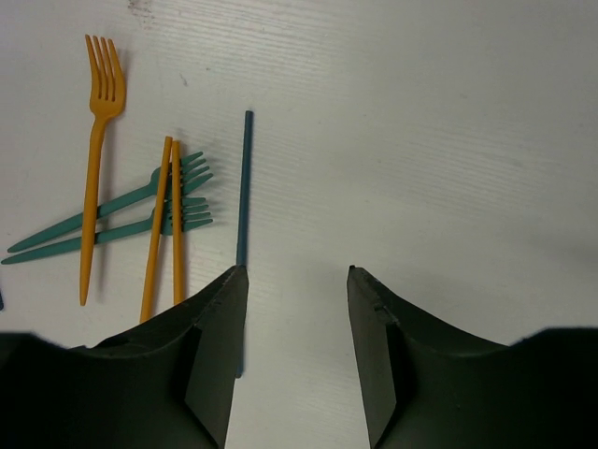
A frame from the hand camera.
the orange fork located at (94, 188) distance from the teal handle located at (243, 188) ... 3.9 inches
depth of the teal handle located at (243, 188) ... 9.3 inches
depth of point (421, 150) ... 8.6 inches
depth reading for the orange fork located at (94, 188) ... 9.5 inches
point (378, 195) range from camera ... 9.0 inches
